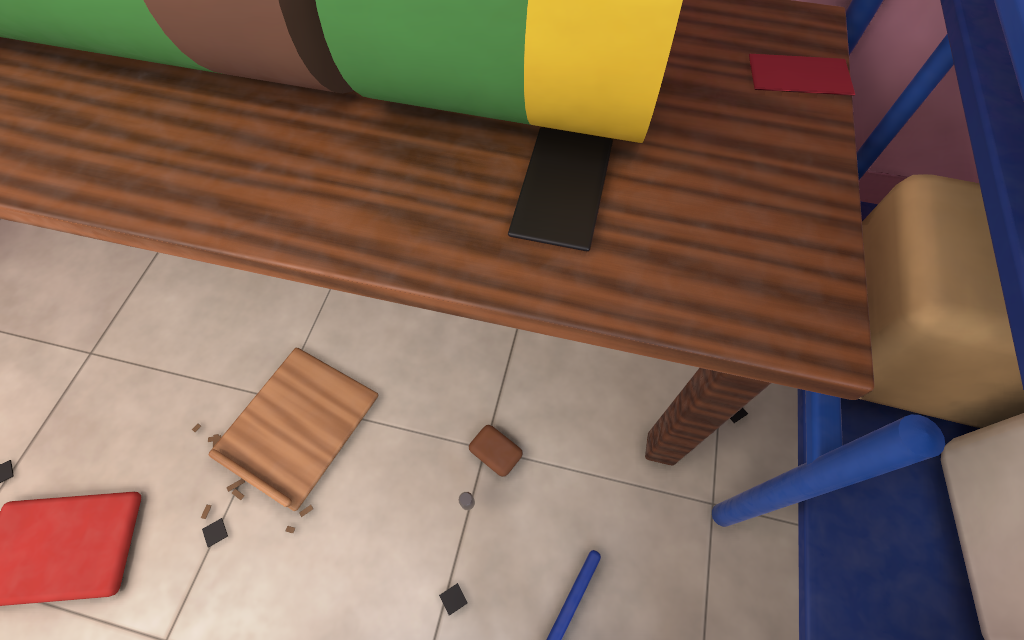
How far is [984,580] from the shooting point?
0.88 metres

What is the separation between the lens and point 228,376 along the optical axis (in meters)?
1.52

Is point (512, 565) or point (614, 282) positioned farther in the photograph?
point (512, 565)

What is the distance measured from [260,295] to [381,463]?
67.5cm

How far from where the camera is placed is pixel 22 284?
65.74 inches

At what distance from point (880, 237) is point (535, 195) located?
658 millimetres

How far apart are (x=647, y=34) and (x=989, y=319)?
682mm

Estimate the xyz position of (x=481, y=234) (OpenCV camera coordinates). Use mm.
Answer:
(-48, -134, 829)

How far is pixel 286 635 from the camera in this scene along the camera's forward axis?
1.22 metres

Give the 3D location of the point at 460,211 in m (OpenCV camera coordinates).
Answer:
(-0.083, -0.174, 0.851)

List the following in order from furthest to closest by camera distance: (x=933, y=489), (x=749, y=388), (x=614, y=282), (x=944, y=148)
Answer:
(x=944, y=148)
(x=933, y=489)
(x=749, y=388)
(x=614, y=282)

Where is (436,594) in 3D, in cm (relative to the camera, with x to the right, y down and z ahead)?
(-17.9, 65.1, 125.5)

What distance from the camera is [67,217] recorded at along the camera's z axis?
85.4 centimetres

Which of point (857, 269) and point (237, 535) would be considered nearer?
point (857, 269)

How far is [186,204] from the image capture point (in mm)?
863

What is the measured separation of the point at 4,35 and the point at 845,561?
5.850 feet

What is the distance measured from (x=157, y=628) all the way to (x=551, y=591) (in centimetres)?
92.0

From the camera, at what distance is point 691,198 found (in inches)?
33.80

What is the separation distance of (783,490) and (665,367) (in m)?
0.57

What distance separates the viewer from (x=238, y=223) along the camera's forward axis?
84.4cm

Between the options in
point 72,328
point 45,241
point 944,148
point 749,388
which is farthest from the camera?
point 45,241

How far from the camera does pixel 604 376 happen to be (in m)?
1.51
